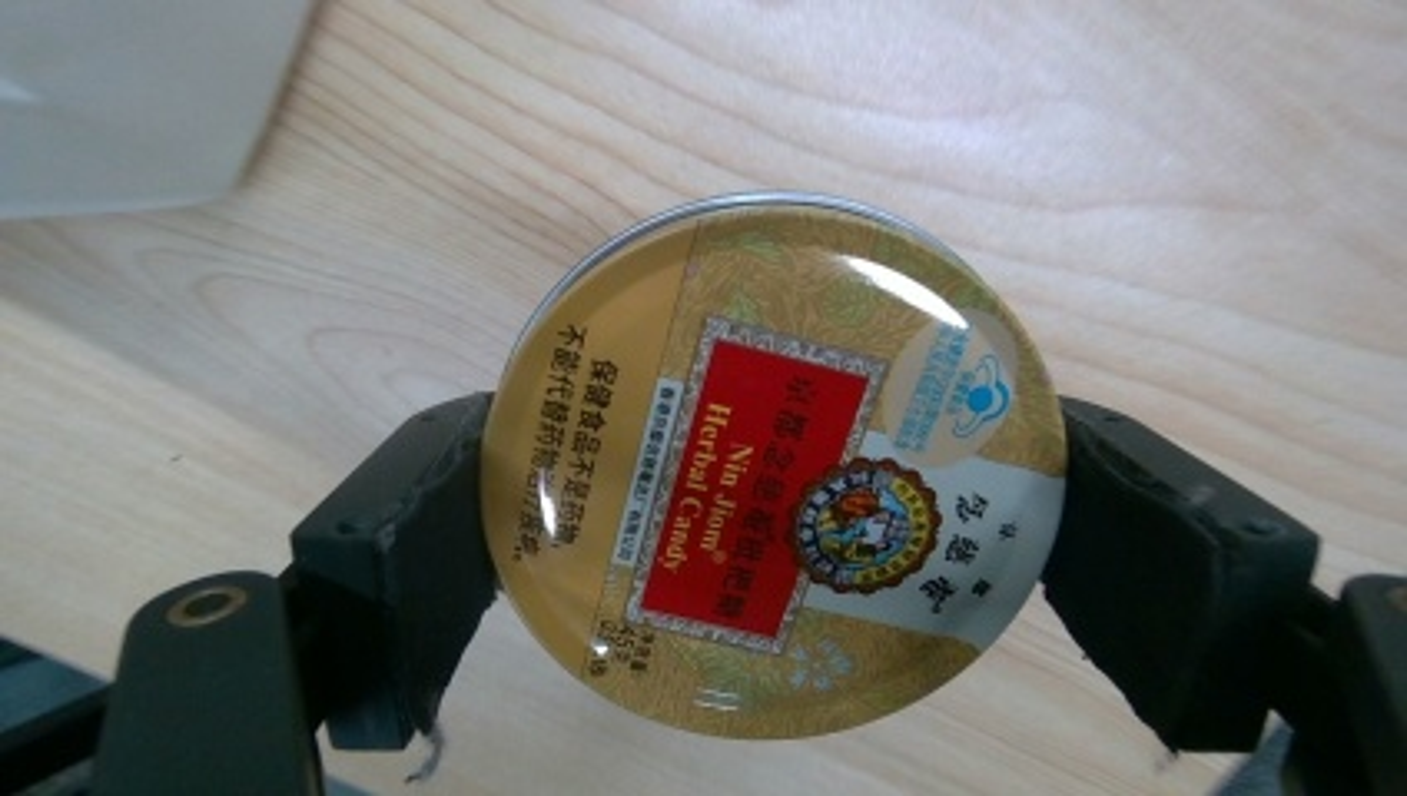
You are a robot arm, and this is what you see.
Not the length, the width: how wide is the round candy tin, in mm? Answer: Approximately 69 mm
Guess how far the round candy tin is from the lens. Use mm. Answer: Approximately 83 mm
